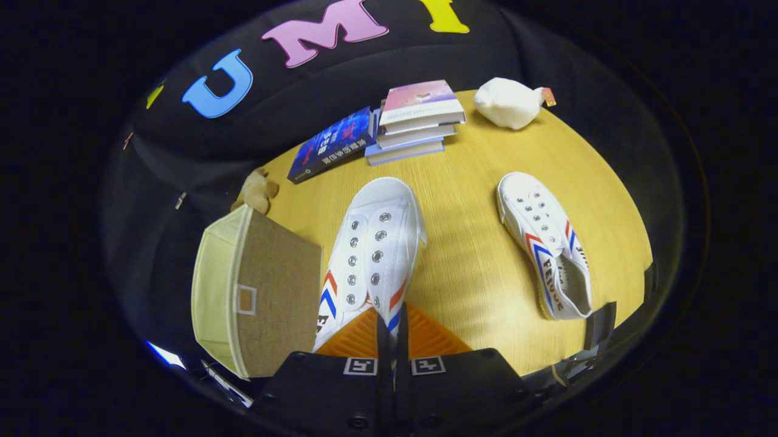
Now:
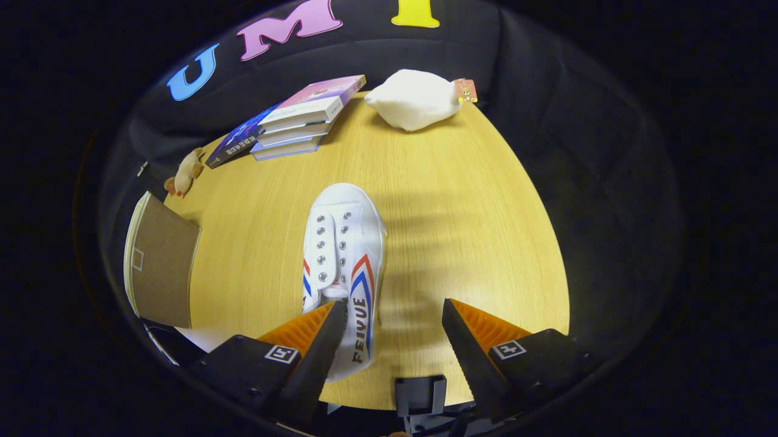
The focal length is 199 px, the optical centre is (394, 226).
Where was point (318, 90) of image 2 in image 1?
[417, 94]
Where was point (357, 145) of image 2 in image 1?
[482, 144]
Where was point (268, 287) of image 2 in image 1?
[473, 280]
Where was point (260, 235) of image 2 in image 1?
[434, 233]
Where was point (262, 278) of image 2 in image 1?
[461, 274]
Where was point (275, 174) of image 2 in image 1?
[410, 175]
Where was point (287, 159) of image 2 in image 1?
[414, 160]
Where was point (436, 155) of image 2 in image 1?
[548, 149]
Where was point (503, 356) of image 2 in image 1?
on the gripper
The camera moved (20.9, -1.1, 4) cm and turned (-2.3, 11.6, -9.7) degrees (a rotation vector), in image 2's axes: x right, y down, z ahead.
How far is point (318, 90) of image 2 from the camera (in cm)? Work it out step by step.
Same point in image 1: (417, 94)
Lens distortion: too large to triangulate
Estimated depth: about 32.4 cm
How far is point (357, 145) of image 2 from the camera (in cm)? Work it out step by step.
Same point in image 1: (482, 144)
Lens distortion: too large to triangulate
Estimated depth: about 33.7 cm
